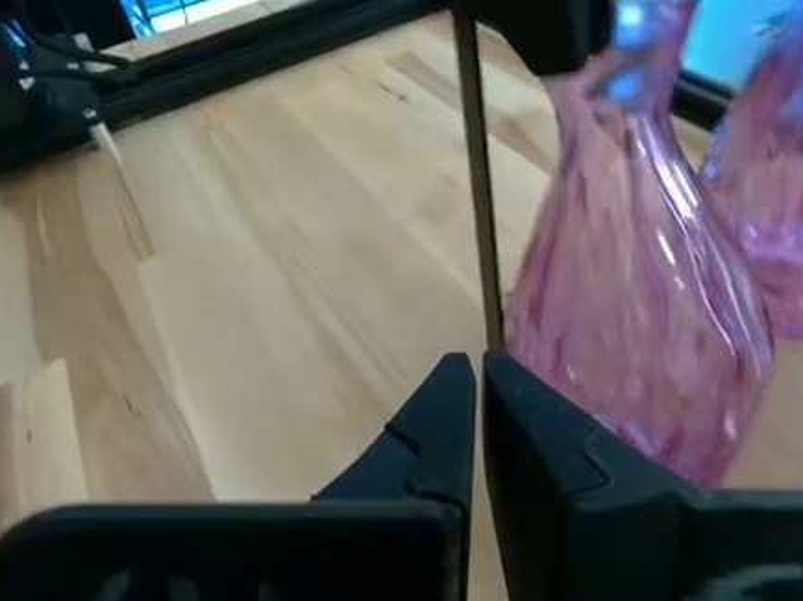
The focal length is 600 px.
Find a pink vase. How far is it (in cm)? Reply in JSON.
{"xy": [635, 311], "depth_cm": 12.2}
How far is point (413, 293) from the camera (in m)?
0.288
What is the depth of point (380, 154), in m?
0.379
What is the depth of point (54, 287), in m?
0.327
